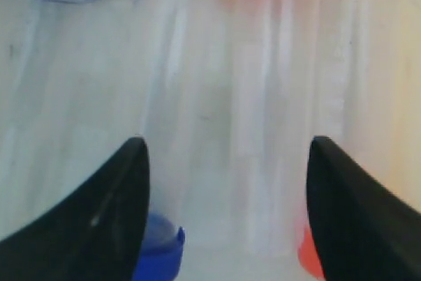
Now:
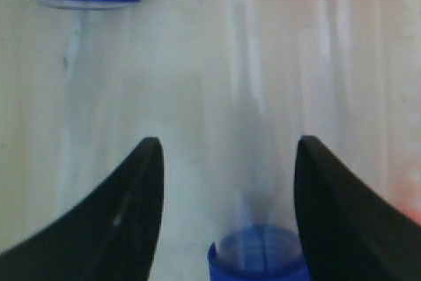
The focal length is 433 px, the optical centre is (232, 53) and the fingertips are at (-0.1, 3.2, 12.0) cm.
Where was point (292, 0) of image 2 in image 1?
[243, 16]
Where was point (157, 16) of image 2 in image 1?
[112, 13]
